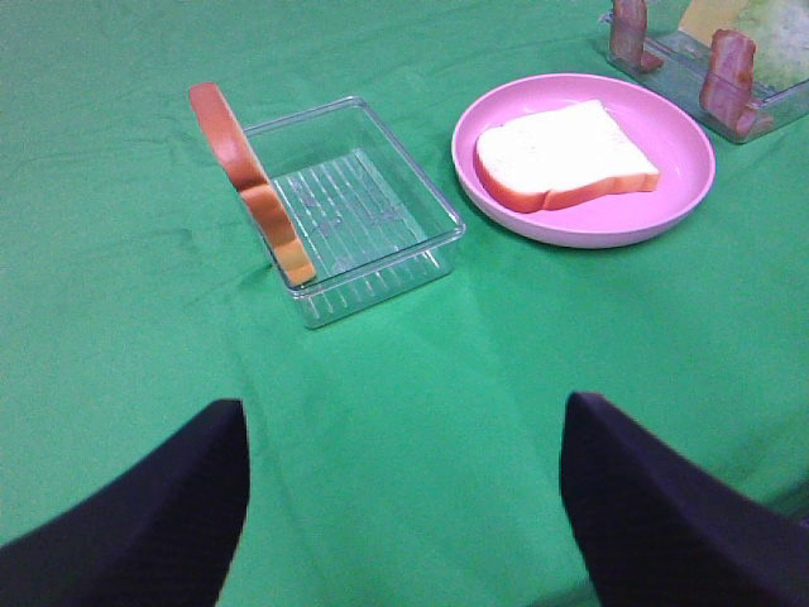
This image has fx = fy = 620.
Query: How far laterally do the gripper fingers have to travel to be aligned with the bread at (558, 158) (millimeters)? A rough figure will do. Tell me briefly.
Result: That's 135 mm right.
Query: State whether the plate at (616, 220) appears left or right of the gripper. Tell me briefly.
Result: Easy: right.
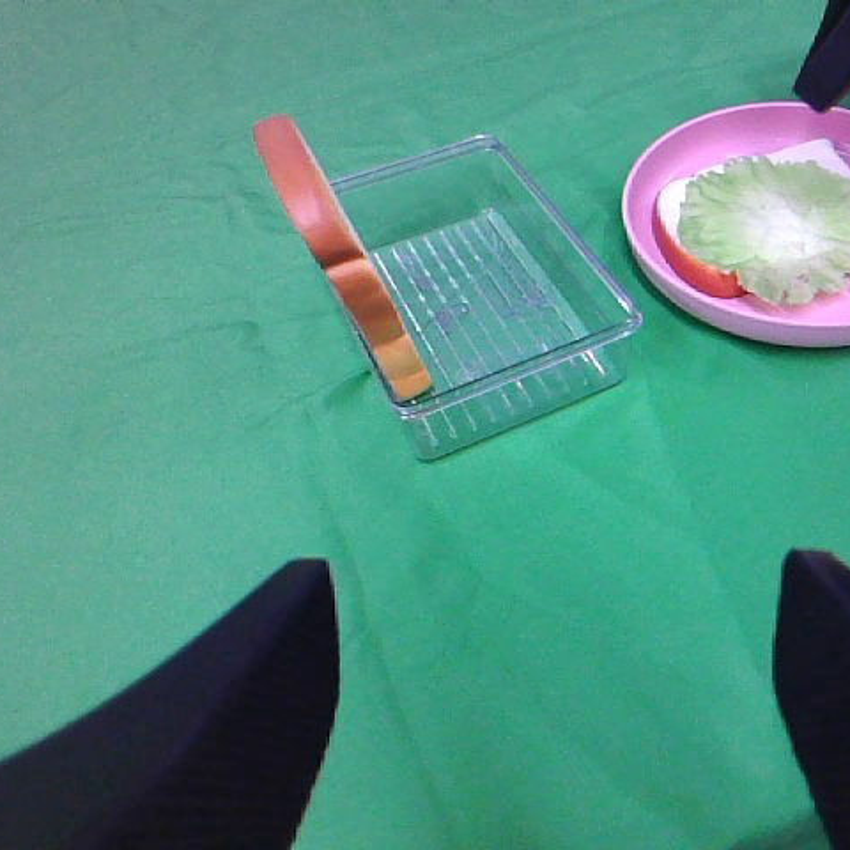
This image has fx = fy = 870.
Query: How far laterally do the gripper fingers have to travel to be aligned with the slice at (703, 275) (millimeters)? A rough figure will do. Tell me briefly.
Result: That's 91 mm right.
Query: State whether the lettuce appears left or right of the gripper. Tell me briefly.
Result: Easy: right.
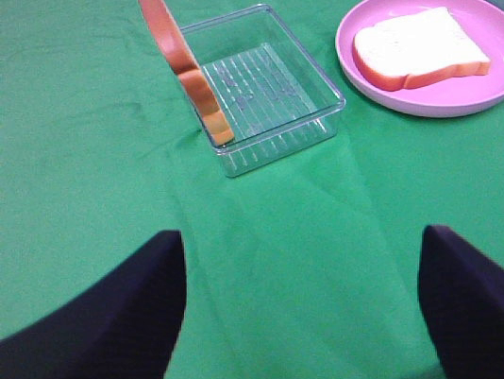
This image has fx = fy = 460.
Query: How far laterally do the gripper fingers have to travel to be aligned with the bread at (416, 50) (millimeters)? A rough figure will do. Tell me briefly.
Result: That's 135 mm right.
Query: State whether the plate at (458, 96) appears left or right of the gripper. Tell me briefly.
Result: Easy: right.
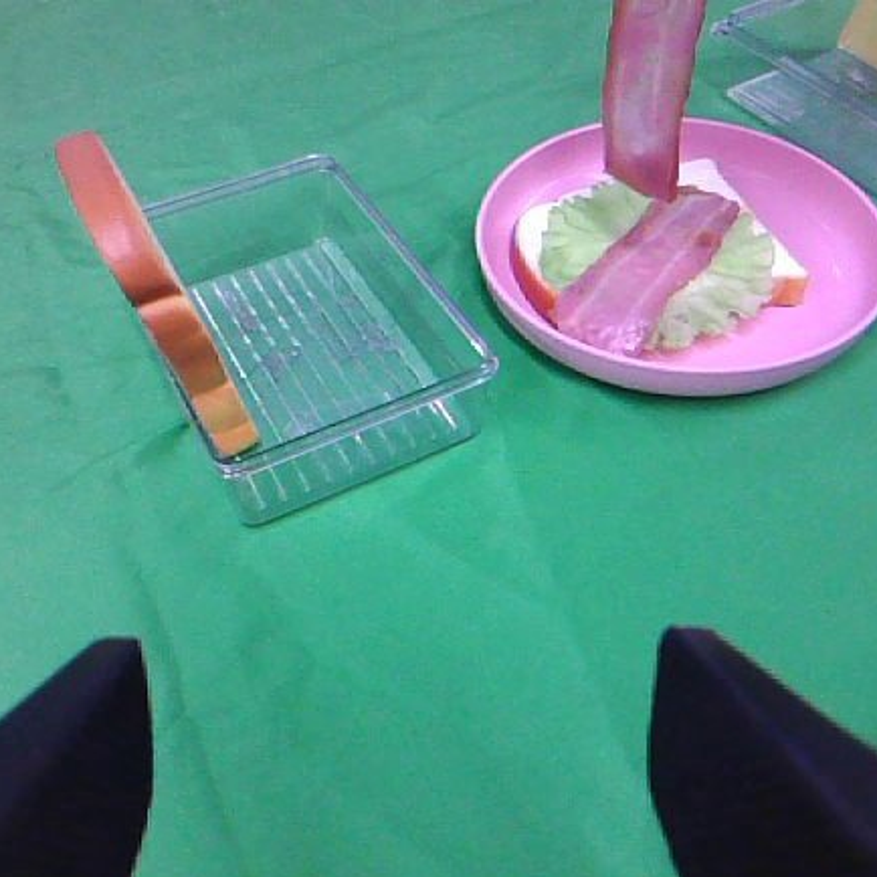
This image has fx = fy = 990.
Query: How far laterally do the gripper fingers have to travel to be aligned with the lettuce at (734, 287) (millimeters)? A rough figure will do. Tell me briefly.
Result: That's 172 mm right.
